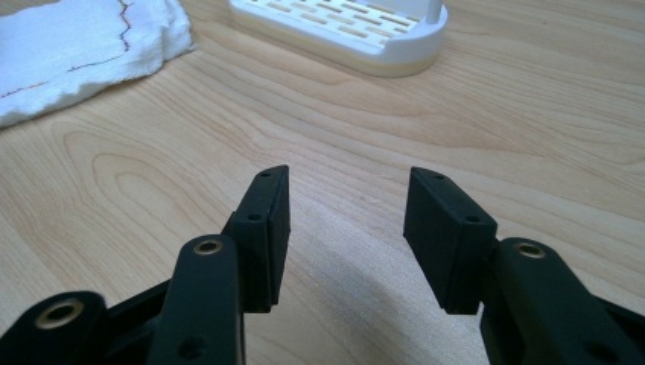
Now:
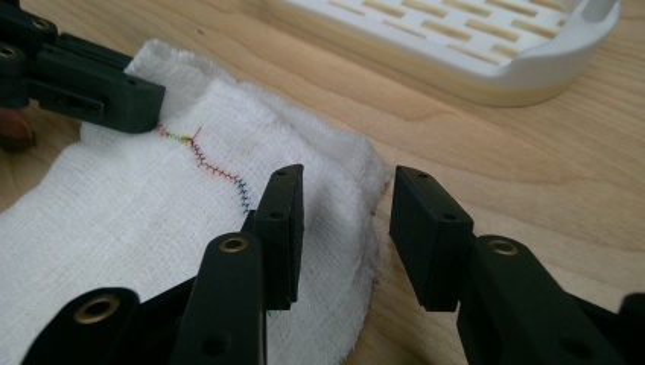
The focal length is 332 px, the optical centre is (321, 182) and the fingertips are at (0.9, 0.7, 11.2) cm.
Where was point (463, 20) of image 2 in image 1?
[351, 14]
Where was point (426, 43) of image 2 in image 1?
[330, 30]
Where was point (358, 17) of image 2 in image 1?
[285, 14]
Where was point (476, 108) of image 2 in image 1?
[371, 78]
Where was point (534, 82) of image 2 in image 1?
[401, 57]
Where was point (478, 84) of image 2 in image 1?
[368, 60]
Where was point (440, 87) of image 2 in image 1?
[346, 64]
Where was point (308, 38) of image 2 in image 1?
[261, 37]
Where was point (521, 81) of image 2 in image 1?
[394, 57]
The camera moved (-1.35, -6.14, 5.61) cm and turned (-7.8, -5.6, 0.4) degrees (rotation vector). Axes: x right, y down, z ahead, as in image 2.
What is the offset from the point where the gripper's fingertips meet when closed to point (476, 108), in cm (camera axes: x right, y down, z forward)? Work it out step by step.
In image 1: (371, 78)
Lens distortion: small
Without the rotation = (371, 78) rotated by (7.8, 5.6, -0.4) degrees = (408, 23)
Shift in y = 23 − 108 = -85 px
Pixels from centre = 23 − 182 = -159 px
Depth = (focal length × move down − pixels from centre × move ahead) / shift = (332 × (-6.14) − (-159) × 5.61) / (-85) = (-2038.48 − (-891.99)) / (-85) = -1146.49 / (-85) = 13.5 cm
Right of the camera = (x − centre x) × depth / focal length = (476 − 321) × 13.5 / 332 = 6.3 cm
Down from the camera = (y − centre y) × depth / focal length = (108 − 182) × 13.5 / 332 = -3.0 cm
From the fingertips = (right, down, depth) − fingertips = (6.3, -3.0, 13.5) − (0.9, 0.7, 11.2) = (5.4, -3.7, 2.3) cm
Between the fingers? no
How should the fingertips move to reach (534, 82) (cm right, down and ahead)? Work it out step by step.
In image 1: (401, 57)
Lens distortion: small
Without the rotation = (401, 57) rotated by (7.8, 5.6, -0.4) degrees = (442, -3)
Shift in x = 442 − 534 = -92 px
Pixels from centre = 442 − 321 = 121 px
Depth = (focal length × move right − pixels from centre × move ahead) / shift = (332 × (-1.35) − 121 × 5.61) / (-92) = (-448.2 − 678.81) / (-92) = -1127.01 / (-92) = 12.3 cm
Right of the camera = (x − centre x) × depth / focal length = (534 − 321) × 12.3 / 332 = 7.9 cm
Down from the camera = (y − centre y) × depth / focal length = (82 − 182) × 12.3 / 332 = -3.7 cm
From the fingertips = (right, down, depth) − fingertips = (7.9, -3.7, 12.3) − (0.9, 0.7, 11.2) = (7.0, -4.4, 1.1) cm
Between the fingers? no
